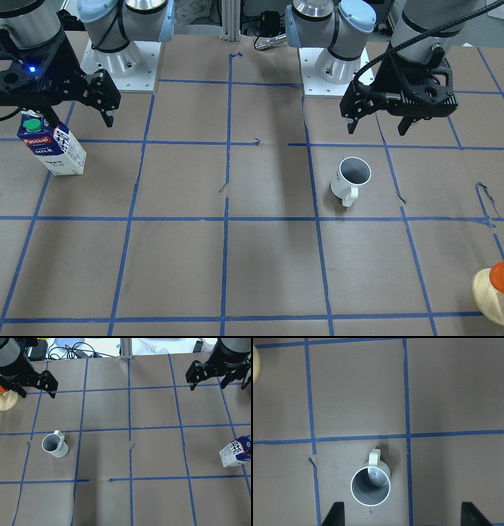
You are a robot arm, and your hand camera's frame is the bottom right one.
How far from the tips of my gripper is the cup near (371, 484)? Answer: around 33.5cm
